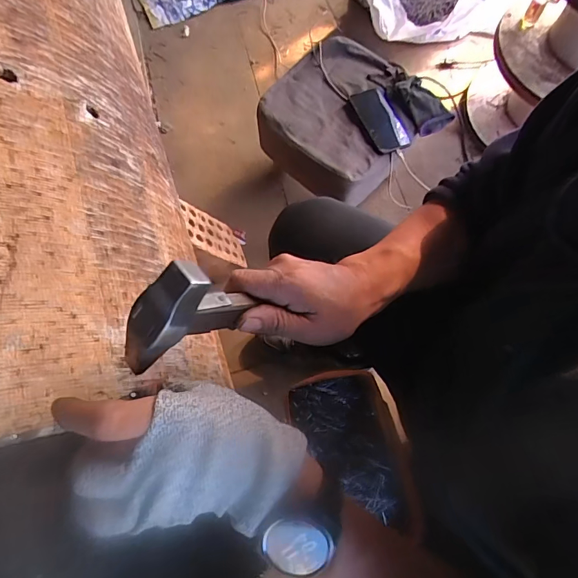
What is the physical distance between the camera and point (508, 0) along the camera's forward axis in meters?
1.292

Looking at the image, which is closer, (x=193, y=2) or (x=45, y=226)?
(x=45, y=226)

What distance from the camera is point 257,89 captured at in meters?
1.190

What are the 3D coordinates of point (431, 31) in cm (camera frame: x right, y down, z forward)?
(40.3, -72.5, 119.4)

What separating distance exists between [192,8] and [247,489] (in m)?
1.405

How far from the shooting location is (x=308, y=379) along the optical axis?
51.4cm

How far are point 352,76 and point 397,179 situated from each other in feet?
0.906

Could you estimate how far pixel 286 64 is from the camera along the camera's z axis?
1.237 meters

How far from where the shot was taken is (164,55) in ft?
3.956

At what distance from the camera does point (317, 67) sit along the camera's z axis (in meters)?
0.920

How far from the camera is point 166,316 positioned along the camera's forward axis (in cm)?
24.3

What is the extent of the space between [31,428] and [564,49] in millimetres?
1194

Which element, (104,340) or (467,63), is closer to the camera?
(104,340)

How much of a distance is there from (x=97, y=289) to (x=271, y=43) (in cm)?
113.2

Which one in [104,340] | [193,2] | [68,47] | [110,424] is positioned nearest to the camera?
[110,424]

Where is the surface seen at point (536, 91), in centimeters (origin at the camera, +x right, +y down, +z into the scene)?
(54.1, -43.1, 92.5)

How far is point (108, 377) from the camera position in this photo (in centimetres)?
32.4

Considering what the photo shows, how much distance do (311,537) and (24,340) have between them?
236 mm

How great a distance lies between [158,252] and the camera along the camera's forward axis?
0.446 meters

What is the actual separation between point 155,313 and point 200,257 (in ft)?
2.036

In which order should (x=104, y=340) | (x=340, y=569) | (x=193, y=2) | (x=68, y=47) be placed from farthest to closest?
1. (x=193, y=2)
2. (x=68, y=47)
3. (x=104, y=340)
4. (x=340, y=569)

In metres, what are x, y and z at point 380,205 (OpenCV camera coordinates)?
(0.232, -0.211, 1.068)

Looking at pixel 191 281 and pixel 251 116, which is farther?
pixel 251 116
